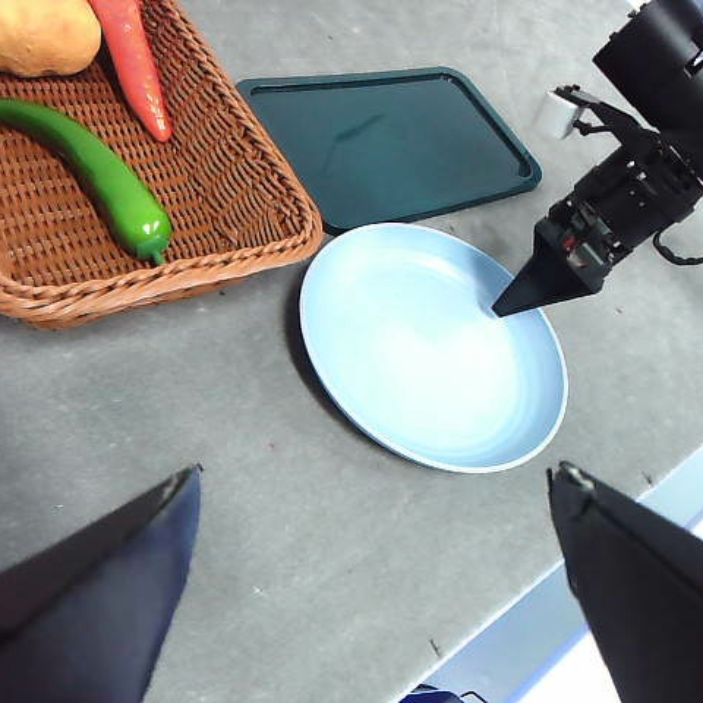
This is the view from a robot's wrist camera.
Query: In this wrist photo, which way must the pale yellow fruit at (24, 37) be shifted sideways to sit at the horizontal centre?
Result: Right
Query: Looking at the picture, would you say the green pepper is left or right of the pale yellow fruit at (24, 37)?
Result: Right
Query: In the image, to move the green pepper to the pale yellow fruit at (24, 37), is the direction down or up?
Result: Up
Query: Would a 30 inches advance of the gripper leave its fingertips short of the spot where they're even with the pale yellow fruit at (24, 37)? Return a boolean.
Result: False
